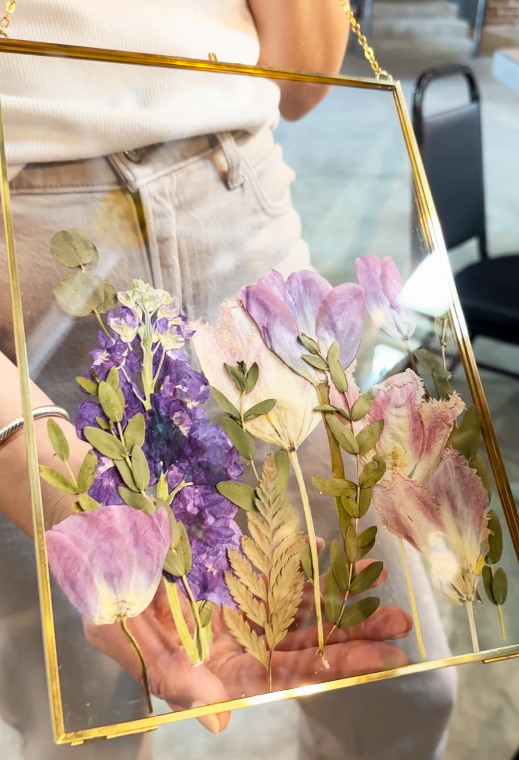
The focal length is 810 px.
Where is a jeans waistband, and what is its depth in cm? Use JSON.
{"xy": [122, 165], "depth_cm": 67.5}
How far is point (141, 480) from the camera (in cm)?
61.1
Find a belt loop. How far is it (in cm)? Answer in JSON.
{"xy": [230, 160], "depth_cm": 74.4}
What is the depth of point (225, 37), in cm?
76.4
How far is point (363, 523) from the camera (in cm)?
67.1
